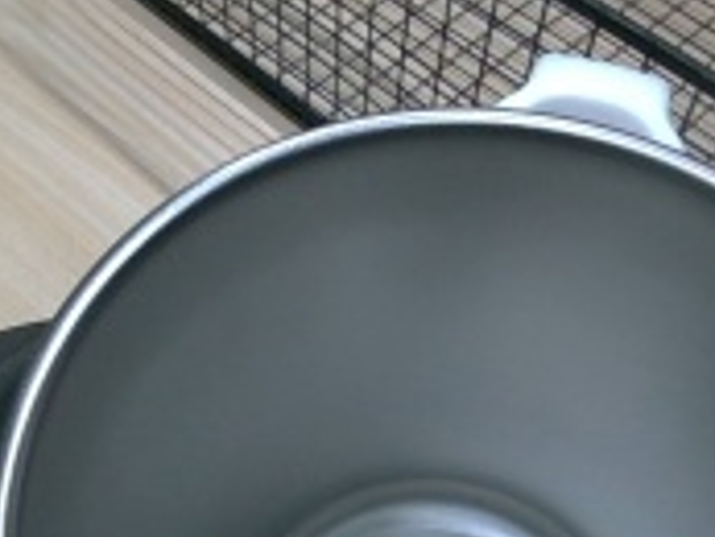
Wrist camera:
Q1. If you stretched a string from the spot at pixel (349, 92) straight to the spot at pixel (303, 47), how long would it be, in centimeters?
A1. roughly 2.9 cm

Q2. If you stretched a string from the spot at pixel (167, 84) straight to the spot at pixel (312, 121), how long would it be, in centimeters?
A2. roughly 5.6 cm

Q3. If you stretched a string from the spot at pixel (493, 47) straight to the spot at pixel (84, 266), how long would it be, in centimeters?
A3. roughly 16.2 cm

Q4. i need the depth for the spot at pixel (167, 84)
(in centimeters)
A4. roughly 31.6 cm

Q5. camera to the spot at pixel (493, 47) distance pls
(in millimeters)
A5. roughly 326 mm

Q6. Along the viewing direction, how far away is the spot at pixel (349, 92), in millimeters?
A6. roughly 312 mm

